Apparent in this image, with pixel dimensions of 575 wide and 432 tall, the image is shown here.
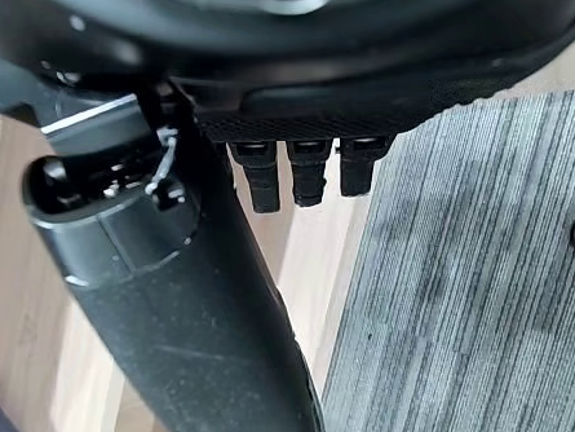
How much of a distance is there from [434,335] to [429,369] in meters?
0.05

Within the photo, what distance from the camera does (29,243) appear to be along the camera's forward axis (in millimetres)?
429

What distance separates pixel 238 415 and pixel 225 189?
4.4 cm

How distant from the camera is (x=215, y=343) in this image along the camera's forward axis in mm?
67

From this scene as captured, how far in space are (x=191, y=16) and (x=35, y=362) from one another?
18.58 inches

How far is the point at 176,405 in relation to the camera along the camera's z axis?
70 millimetres

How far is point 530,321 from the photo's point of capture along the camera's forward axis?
565 millimetres

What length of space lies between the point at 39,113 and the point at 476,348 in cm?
65.7

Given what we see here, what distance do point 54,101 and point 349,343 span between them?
2.271 ft

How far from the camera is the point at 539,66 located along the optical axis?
66mm

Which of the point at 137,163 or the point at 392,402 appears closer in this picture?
the point at 137,163

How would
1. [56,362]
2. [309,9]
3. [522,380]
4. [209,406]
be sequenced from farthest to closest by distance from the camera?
1. [522,380]
2. [56,362]
3. [209,406]
4. [309,9]

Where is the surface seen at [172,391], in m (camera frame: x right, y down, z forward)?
(-0.021, 0.031, 0.068)

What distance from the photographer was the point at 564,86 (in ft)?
1.81

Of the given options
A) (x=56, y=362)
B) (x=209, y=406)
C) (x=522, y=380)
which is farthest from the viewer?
(x=522, y=380)

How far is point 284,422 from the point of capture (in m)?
0.08

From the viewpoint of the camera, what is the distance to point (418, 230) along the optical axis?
657mm

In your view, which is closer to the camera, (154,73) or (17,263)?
(154,73)

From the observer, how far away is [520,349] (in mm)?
567

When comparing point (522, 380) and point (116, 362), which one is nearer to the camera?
point (116, 362)

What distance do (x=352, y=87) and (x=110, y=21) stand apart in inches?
1.36

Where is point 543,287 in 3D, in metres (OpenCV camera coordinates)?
(0.349, 0.099, 0.562)

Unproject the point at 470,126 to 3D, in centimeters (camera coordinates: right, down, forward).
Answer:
(28.1, -13.8, 63.6)
